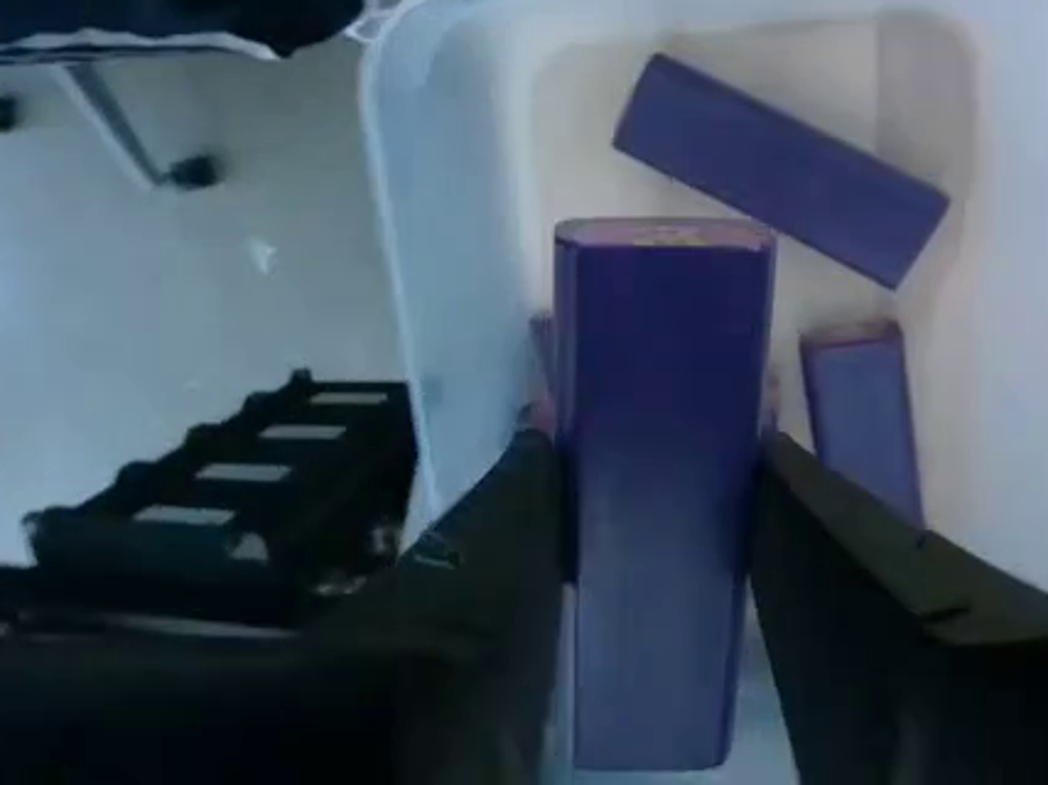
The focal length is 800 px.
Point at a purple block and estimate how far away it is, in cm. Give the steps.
Location: (700, 131)
Opposite edges: (633, 96), (924, 244)
Span in the image = √((924 - 633)² + (244 - 96)²) = 326 px
Actual span ≈ 7.5 cm
Depth = focal length × actual span / span in the image = 800 × 7.5 / 326 = 18.4 cm
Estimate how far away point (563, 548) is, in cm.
9.9
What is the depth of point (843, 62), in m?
0.185
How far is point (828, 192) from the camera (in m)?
0.184
